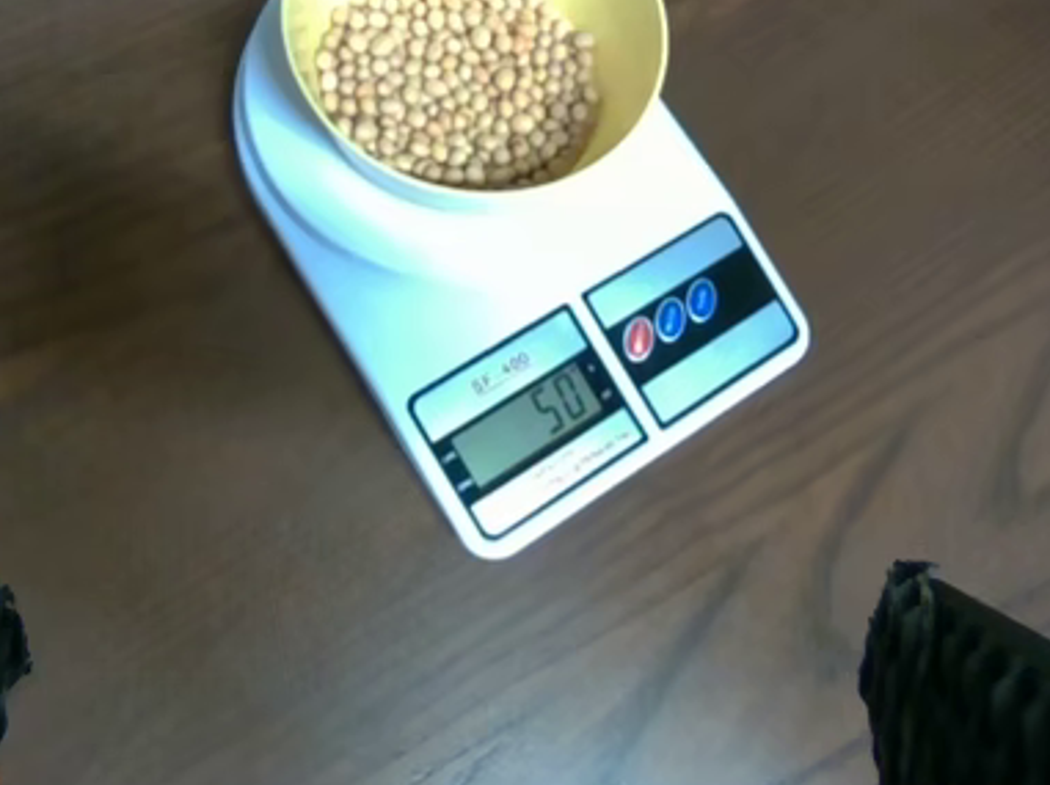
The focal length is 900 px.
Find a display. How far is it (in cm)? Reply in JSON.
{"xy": [549, 409], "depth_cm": 30.7}
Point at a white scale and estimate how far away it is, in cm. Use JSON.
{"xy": [558, 326], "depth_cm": 31.2}
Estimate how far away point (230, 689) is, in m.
0.287
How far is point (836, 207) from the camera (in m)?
0.366
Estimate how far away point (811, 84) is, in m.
0.382
